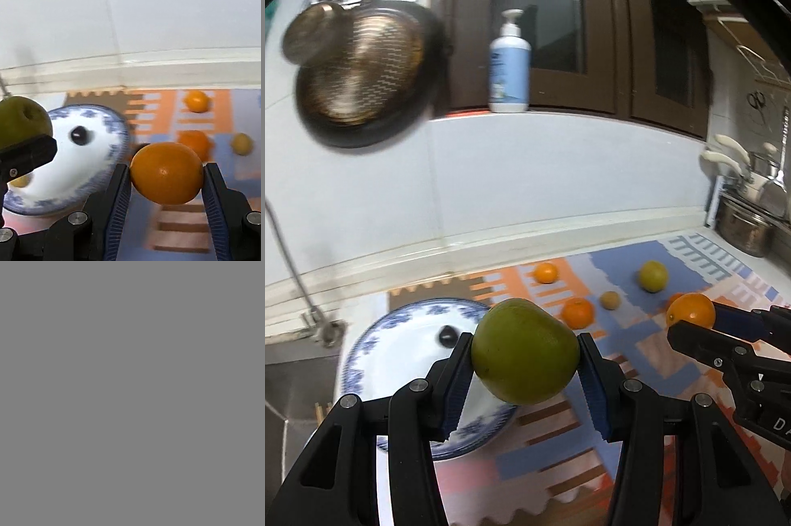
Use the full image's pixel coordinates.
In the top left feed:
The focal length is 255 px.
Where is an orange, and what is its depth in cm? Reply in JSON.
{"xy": [166, 177], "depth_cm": 10.8}
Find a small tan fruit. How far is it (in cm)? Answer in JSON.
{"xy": [241, 144], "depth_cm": 28.2}
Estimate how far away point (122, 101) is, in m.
0.420
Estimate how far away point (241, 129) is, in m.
0.326
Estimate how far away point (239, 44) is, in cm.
40.3
